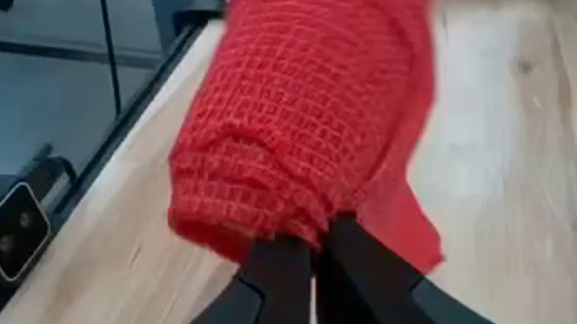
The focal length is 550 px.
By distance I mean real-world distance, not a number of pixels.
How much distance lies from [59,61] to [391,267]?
2.102 m

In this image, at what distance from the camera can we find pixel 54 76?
1879 millimetres

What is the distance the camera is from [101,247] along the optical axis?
320mm

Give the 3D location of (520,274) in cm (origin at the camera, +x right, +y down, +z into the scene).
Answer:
(12.2, 5.9, 29.6)

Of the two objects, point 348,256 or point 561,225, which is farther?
point 561,225

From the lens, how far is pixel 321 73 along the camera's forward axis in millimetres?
120

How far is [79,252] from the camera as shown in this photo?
12.55 inches

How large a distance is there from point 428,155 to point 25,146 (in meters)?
1.512

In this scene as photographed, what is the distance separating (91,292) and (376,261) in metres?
0.254

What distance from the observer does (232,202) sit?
0.106 meters

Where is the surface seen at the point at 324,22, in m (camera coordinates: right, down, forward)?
(0.008, -0.032, 0.124)

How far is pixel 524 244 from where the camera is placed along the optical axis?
12.25 inches

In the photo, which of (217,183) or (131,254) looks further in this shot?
(131,254)

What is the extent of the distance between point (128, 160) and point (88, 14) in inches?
81.86

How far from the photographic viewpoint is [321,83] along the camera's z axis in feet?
0.391

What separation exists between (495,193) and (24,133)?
161.7cm

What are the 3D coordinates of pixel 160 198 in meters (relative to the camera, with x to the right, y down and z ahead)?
(-0.083, 0.024, 0.349)

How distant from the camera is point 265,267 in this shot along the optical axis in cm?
7.7

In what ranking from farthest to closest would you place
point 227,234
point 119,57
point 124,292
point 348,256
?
point 119,57, point 124,292, point 227,234, point 348,256

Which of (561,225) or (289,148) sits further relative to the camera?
(561,225)

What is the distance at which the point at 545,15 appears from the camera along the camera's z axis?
1.661 feet

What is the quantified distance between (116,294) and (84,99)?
1604 millimetres

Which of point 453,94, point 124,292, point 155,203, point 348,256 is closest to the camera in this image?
point 348,256
